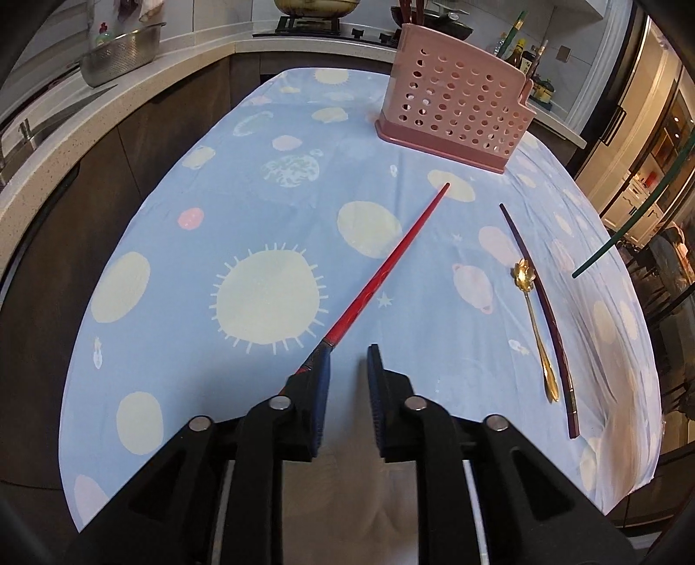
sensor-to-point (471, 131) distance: 9.9 in
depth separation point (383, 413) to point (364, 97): 10.9 in
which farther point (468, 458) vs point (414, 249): Point (414, 249)
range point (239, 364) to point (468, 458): 4.3 in
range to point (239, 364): 4.8 in
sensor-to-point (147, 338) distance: 4.6 in
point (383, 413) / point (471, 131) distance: 12.2 in
